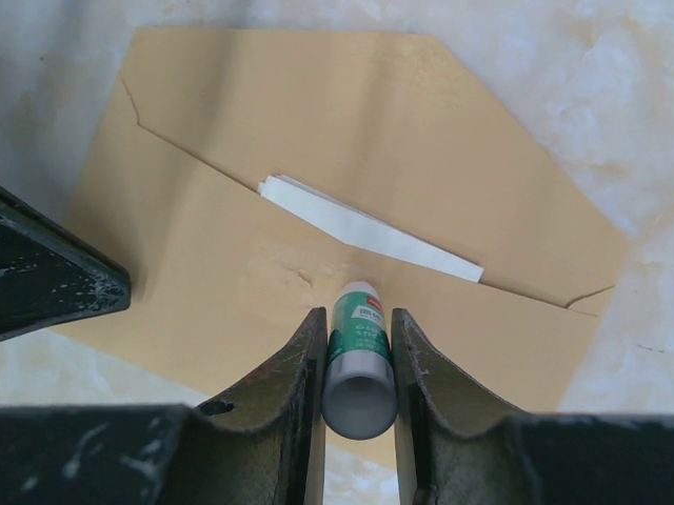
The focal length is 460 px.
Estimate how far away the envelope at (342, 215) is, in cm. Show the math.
Physical size ≈ 22.5 cm
Edge pixels: (72, 202), (615, 230)
Size in the image = √((615 - 72)² + (230 - 202)²) = 544 px
Distance from the camera = focal length × physical size / size in the image = 460 × 22.5 / 544 = 19.0 cm
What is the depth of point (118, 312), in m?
0.188
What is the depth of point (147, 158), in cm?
18.4
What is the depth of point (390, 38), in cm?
18.3
